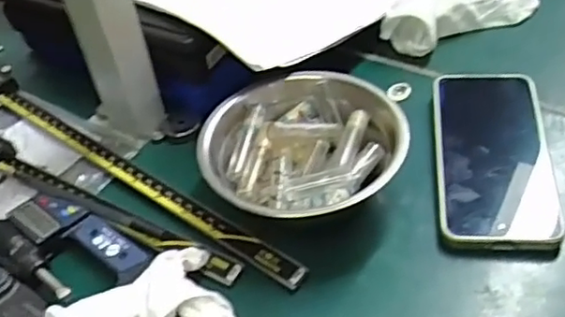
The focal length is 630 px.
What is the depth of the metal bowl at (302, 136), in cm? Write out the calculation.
Endpoints: (196, 144), (409, 144)
Actual span ≈ 13.7 cm
Span in pixels = 409 − 196 = 213 px
Distance = focal length × actual span / span in pixels = 630 × 13.7 / 213 = 40.5 cm
